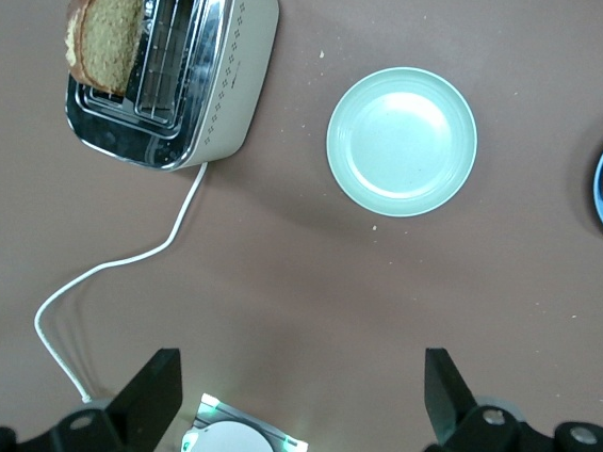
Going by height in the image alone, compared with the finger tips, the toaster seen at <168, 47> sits higher.
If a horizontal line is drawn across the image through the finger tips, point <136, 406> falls below it.
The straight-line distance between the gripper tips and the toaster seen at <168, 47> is 38.3 cm.
